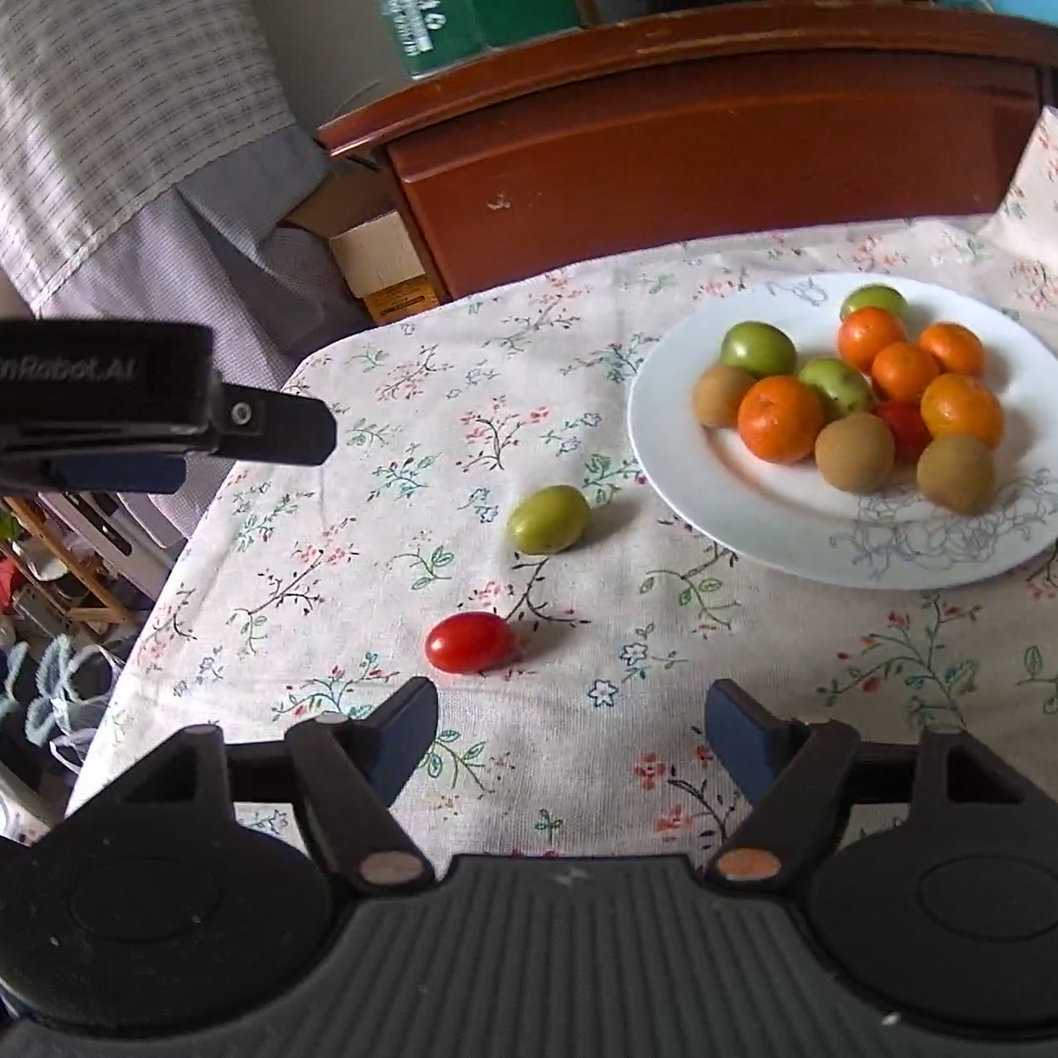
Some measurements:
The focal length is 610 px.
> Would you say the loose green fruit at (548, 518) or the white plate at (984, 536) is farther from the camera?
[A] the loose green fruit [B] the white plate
[A] the loose green fruit
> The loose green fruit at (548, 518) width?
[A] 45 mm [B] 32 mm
[B] 32 mm
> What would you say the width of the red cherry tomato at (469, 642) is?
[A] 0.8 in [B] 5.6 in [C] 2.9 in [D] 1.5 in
[A] 0.8 in
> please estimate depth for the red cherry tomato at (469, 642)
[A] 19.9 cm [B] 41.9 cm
[A] 19.9 cm
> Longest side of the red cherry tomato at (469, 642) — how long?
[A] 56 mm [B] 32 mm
[B] 32 mm
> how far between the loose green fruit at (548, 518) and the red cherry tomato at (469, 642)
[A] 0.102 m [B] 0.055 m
[B] 0.055 m
